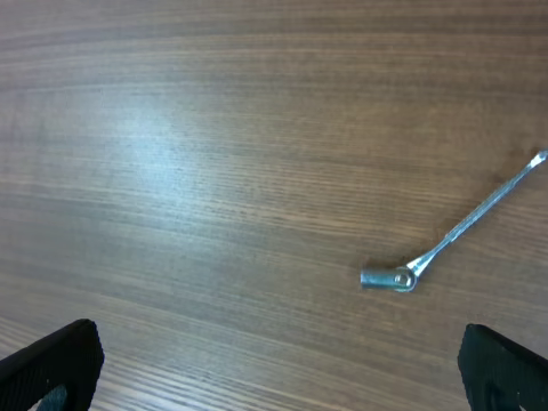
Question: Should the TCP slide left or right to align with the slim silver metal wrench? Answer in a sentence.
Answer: Relative to my fingers, the slim silver metal wrench is on my right.

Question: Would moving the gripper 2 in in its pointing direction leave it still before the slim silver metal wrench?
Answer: yes

